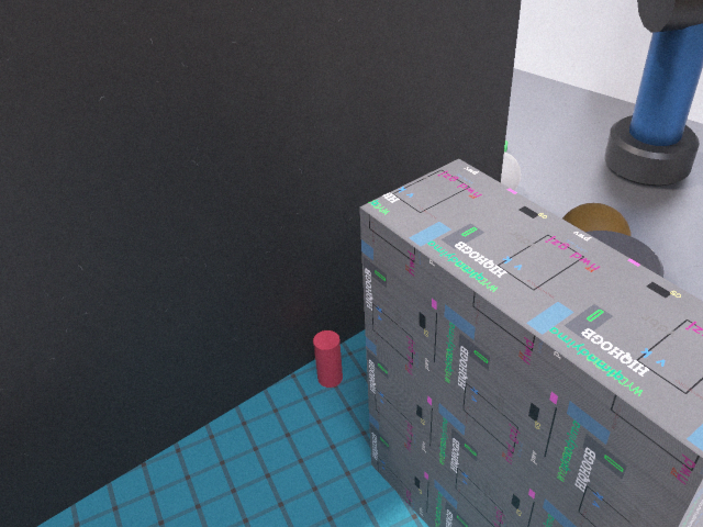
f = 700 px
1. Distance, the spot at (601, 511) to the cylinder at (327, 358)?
Approx. 23.0 cm.
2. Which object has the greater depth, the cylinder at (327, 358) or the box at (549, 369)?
The cylinder.
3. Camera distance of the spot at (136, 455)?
Approx. 42.7 cm.
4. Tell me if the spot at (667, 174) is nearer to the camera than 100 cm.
Yes.
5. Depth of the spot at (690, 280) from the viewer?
Approx. 53.9 cm.
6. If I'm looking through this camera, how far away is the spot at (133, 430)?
Approx. 41.5 cm.
